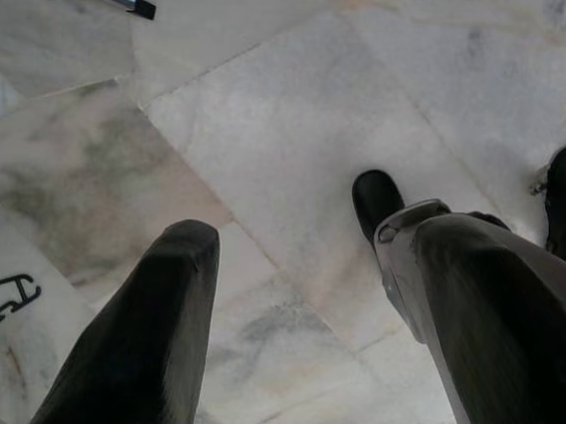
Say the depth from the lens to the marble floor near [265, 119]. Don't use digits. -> sixty-two centimetres
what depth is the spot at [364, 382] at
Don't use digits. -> sixty-seven centimetres
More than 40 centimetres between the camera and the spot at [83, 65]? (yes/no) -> yes
